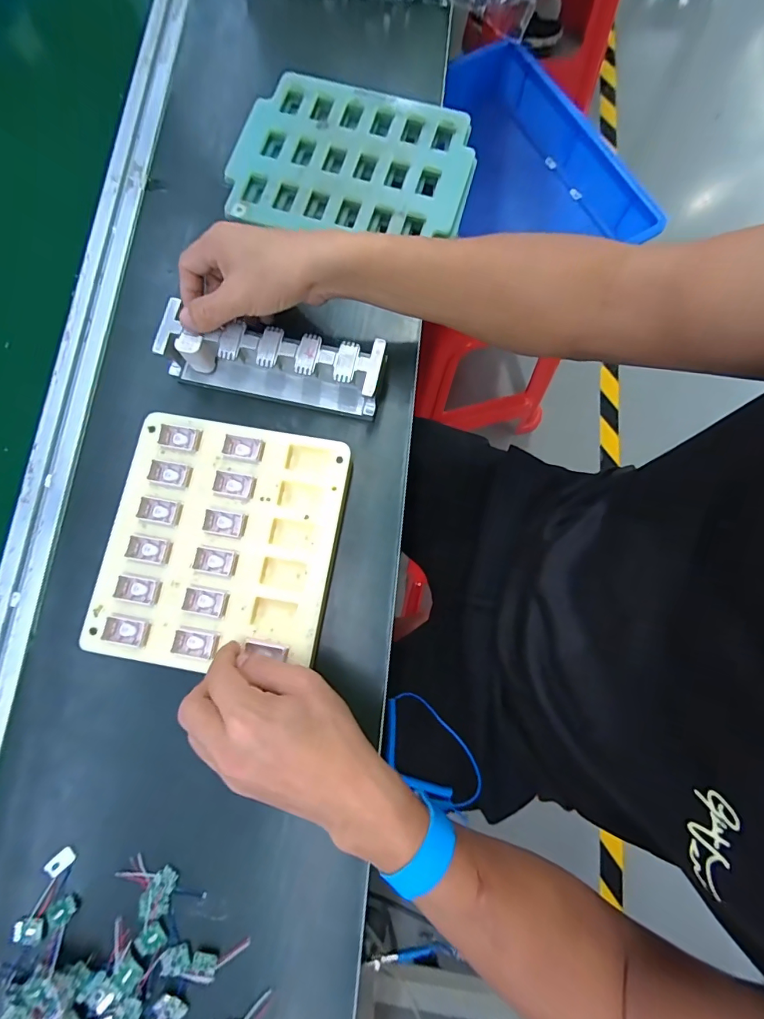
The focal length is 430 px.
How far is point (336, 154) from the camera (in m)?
0.414
